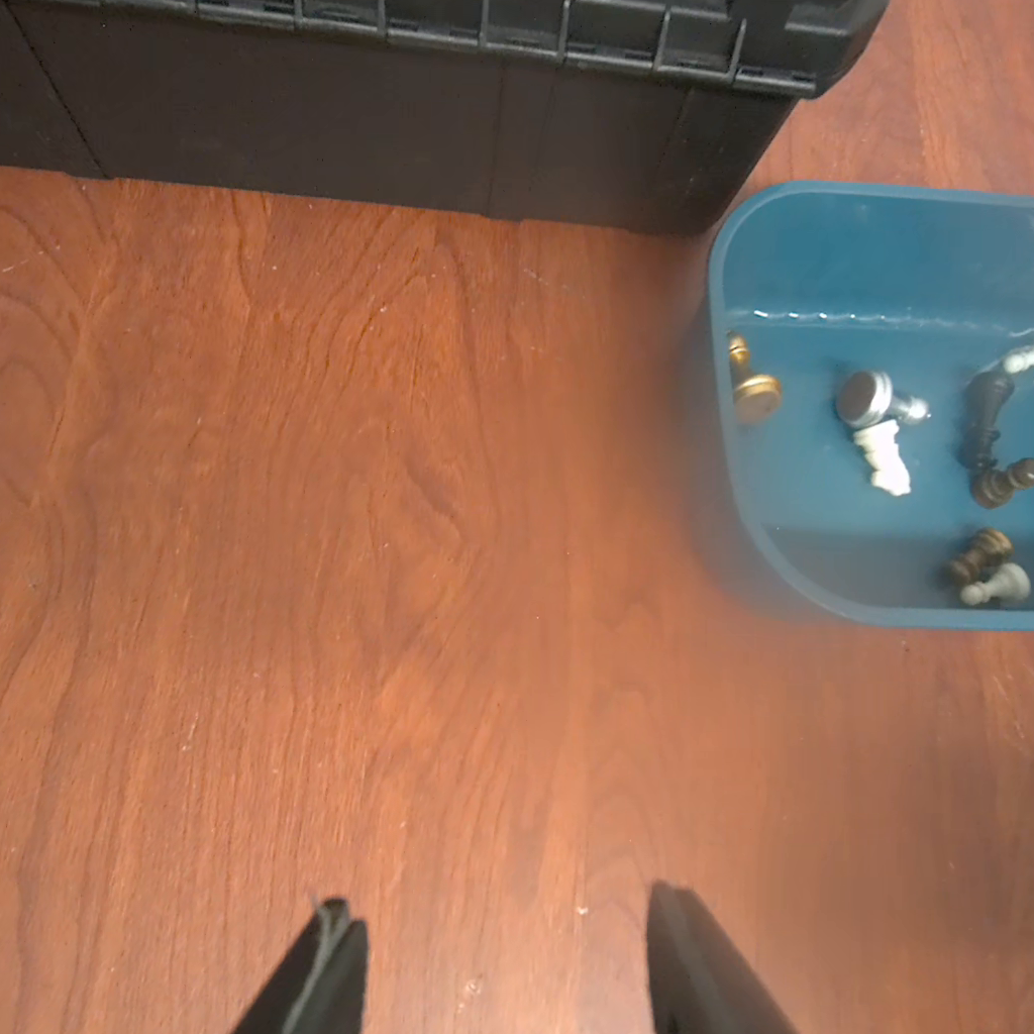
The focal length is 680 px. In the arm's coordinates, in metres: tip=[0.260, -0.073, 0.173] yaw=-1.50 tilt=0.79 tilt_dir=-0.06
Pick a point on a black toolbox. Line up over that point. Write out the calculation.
Black toolbox: at (498, 62)
Going straight down, the gripper lands at: (460, 810)
Offset right in the image ≈ 0.004 m
Offset up in the image ≈ 0.232 m
Image right, in the arm's axes = (cos(yaw), sin(yaw)) = (cos(-1.50), sin(-1.50)) = (0.071, -0.997)
Image up, in the arm's axes = (-sin(yaw), cos(yaw)) = (0.997, 0.071)
Move = offset right × image right + offset up × image up = 0.004 × (0.071, -0.997) + 0.232 × (0.997, 0.071) = (0.232, 0.012) m
Target = tip + move = (0.260, -0.073) + (0.232, 0.012) = (0.492, -0.061) m
Distance to move = √(0.232² + 0.012²) = 0.232 m
Already lined up (within 0.02 m)? 0.232 ≥ 0.02, so no
